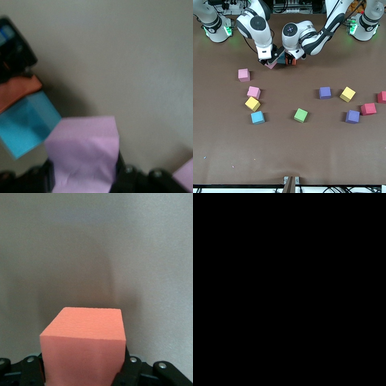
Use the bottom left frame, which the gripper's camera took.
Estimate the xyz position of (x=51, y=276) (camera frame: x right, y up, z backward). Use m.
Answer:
(-0.050, 0.014, -0.172)

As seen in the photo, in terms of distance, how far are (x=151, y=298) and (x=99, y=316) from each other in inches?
2.30

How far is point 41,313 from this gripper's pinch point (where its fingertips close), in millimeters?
69

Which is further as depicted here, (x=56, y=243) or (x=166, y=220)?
(x=56, y=243)

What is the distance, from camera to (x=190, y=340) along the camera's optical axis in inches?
6.15

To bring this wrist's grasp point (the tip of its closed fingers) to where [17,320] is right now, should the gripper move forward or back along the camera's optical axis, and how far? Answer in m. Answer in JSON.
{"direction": "forward", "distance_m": 0.025}

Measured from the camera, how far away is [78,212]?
15.6 cm

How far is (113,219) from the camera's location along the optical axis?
0.151 meters

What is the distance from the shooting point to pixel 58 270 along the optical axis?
0.169m

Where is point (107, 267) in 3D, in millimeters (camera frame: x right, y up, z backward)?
(11, 23, -160)

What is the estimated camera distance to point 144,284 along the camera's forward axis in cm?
15.6

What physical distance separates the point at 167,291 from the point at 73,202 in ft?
0.421

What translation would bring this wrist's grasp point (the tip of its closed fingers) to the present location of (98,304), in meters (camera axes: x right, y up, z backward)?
(0.010, 0.048, -0.004)

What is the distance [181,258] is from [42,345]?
141 millimetres

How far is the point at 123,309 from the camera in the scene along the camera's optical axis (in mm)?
163

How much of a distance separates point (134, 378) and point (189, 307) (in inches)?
3.99

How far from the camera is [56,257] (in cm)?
16.7

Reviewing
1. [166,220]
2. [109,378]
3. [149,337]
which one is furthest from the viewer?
[149,337]

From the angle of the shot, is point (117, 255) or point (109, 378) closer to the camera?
point (109, 378)

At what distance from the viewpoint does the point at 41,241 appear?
16.8 cm

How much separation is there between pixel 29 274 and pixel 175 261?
0.153 meters

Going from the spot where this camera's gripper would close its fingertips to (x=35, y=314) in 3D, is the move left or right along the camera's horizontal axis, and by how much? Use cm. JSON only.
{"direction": "left", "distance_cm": 6.4}

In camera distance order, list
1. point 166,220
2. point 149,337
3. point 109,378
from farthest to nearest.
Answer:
point 149,337 → point 166,220 → point 109,378

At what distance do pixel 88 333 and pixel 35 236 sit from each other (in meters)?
0.122

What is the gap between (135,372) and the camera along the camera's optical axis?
0.314 ft

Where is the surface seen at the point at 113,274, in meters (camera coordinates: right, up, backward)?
(0.017, 0.016, -0.160)
